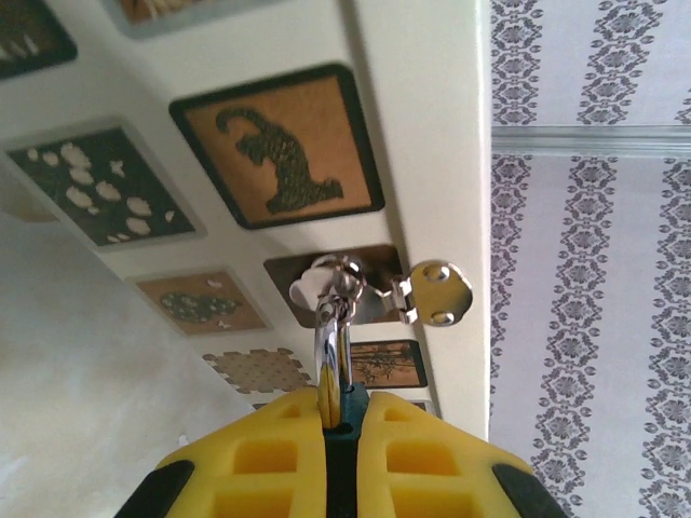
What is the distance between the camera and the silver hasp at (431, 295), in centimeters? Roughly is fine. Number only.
8

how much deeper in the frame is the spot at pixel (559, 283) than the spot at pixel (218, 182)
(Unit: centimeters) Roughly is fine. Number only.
61

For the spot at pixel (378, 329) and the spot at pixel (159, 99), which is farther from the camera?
spot at pixel (378, 329)

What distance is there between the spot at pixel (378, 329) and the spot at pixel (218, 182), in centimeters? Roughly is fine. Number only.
5

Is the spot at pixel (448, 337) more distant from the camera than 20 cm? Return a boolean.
False

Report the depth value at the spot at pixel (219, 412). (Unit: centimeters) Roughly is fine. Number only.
22

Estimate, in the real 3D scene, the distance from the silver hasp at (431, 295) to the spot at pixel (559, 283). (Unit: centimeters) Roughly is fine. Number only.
69

